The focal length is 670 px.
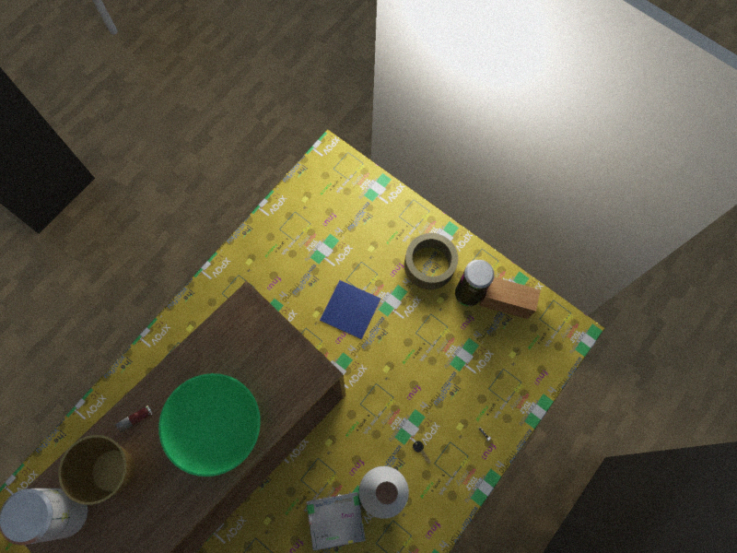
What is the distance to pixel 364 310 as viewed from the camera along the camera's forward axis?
129.5cm

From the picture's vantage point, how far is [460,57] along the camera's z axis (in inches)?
48.07

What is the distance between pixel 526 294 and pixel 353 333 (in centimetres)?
33.4

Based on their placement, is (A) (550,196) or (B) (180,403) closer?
(B) (180,403)

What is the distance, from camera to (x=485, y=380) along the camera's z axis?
4.138ft

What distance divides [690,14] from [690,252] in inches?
38.19

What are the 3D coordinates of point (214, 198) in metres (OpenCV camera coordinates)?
(-0.526, -0.266, 2.284)

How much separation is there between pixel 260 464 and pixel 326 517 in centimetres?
15.1

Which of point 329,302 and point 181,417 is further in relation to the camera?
point 329,302

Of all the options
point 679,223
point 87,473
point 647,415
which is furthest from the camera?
point 647,415

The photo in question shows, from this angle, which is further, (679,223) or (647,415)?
(647,415)

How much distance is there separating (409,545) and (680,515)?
575 millimetres

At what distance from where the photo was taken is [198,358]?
1.012 m

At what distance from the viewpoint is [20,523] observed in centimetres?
82.4

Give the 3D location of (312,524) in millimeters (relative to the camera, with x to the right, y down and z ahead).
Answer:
(-96, 428, 1153)

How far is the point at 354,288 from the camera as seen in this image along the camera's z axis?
130.8 cm

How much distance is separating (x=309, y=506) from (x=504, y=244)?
869 mm

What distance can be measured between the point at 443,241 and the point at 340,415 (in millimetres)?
384

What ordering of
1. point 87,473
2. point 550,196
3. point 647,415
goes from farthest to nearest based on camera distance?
1. point 647,415
2. point 550,196
3. point 87,473

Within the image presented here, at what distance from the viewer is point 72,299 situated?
2.170 meters

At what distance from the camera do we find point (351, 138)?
92.91 inches

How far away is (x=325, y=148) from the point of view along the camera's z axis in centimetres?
140.2

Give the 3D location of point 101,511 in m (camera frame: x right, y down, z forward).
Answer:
(-0.376, 0.331, 0.945)
